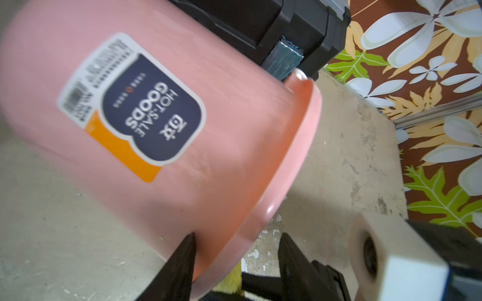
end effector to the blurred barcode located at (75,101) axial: 28 millimetres
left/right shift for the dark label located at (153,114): left 46 millimetres
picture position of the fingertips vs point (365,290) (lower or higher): higher
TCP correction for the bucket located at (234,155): left 3 millimetres; up 45 millimetres
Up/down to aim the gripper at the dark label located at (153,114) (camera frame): up
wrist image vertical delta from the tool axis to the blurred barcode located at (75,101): up 69 millimetres
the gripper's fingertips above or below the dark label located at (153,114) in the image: below
